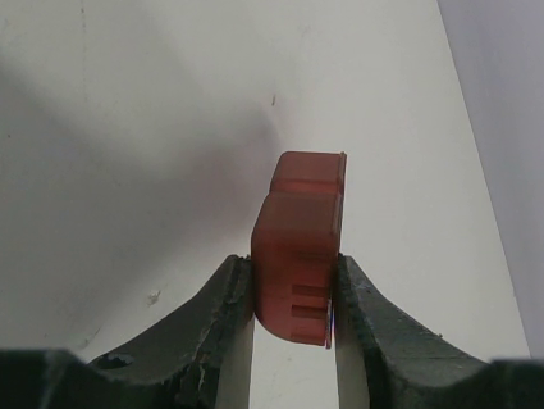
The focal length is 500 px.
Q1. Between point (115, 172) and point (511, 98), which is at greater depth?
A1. point (511, 98)

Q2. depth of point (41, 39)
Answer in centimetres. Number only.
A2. 11.8

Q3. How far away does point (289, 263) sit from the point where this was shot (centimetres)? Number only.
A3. 12.8

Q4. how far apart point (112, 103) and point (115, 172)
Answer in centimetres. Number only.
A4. 1.8

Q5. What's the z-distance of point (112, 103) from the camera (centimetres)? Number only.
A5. 13.4

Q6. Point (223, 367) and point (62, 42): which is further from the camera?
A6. point (62, 42)

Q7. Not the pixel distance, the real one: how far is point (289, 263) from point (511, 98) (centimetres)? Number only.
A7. 30.4

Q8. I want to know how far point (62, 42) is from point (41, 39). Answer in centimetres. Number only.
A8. 0.5

